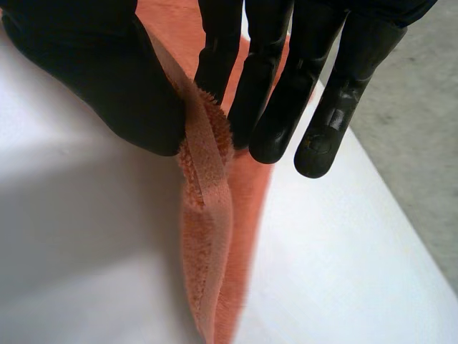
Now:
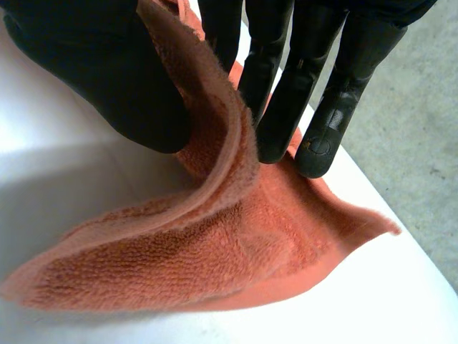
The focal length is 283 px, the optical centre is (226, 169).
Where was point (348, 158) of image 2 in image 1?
[374, 171]
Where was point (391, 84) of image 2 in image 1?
[427, 105]
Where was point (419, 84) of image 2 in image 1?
[455, 108]
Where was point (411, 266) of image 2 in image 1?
[422, 281]
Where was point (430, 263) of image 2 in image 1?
[443, 280]
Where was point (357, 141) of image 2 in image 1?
[385, 156]
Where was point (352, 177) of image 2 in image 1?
[376, 191]
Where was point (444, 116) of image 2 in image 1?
out of view
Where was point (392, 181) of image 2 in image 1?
[415, 198]
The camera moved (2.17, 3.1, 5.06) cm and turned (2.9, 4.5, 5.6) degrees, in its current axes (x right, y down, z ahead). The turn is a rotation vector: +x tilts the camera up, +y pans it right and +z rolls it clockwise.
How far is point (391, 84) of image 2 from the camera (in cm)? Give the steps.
Match in image 1: (427, 105)
Lens distortion: small
Corrected for the turn = (427, 105) rotated by (-2.9, -4.5, -5.6) degrees = (387, 106)
Shift in y = 106 - 84 = 22 px
Pixels from centre = 106 - 169 = -63 px
Depth = (focal length * move down - pixels from centre * move ahead) / shift = (283 * 3.1 - (-63) * 5.06) / 22 = (877.3 - (-318.78)) / 22 = 1196.08 / 22 = 54.4 cm
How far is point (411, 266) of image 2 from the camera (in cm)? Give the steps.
Match in image 1: (422, 281)
Lens distortion: small
Corrected for the turn = (422, 281) rotated by (-2.9, -4.5, -5.6) degrees = (404, 274)
Shift in y = 274 - 266 = 8 px, too small to triangulate
Depth by eye ~ 46.6 cm
